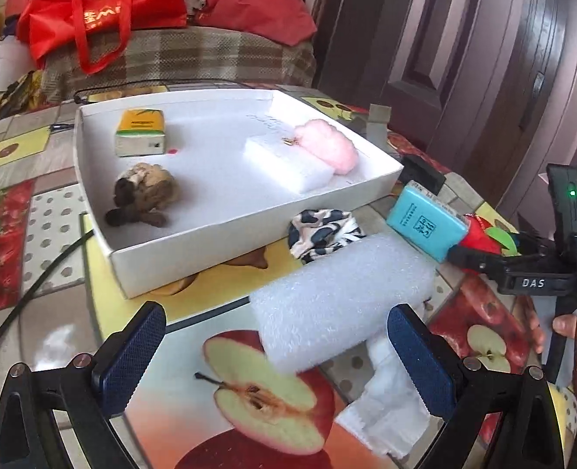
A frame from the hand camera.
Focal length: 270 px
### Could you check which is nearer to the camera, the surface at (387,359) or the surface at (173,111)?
the surface at (387,359)

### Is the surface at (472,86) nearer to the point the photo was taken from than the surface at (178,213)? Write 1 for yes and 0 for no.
0

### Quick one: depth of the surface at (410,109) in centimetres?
approx. 69.7 centimetres

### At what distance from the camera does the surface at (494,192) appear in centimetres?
approx. 46.0 centimetres

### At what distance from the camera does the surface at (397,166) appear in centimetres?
approx. 28.5 centimetres

